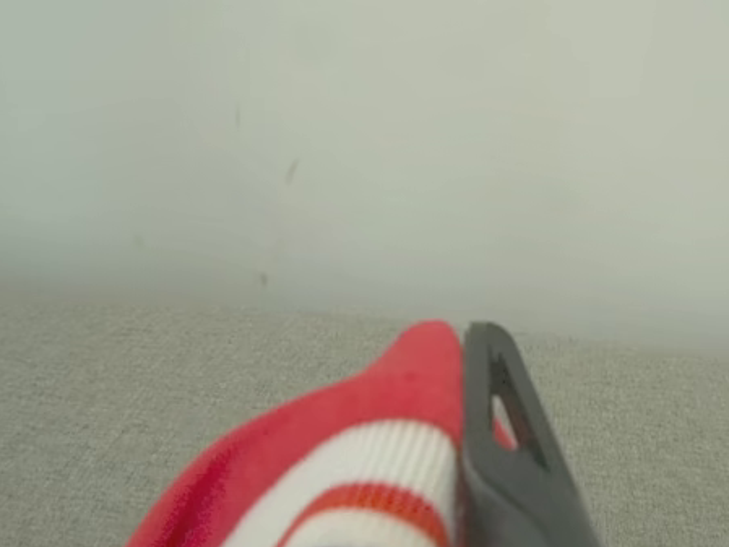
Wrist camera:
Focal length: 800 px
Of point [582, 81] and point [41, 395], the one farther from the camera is point [582, 81].
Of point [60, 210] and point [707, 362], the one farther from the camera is point [60, 210].
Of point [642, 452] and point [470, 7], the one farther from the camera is point [470, 7].
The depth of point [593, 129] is forty-eight centimetres.
